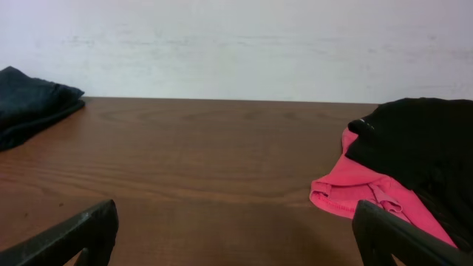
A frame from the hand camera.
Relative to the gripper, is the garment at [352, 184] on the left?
No
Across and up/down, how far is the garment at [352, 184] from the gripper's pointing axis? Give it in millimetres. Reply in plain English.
Aligning the claw with the garment at [352, 184] in the gripper's own frame takes 163 mm to the right and 133 mm down.
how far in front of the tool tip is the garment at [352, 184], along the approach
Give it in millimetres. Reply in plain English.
Moving straight along its axis, the tool tip reaches the level of the garment at [352, 184] after 201 mm.
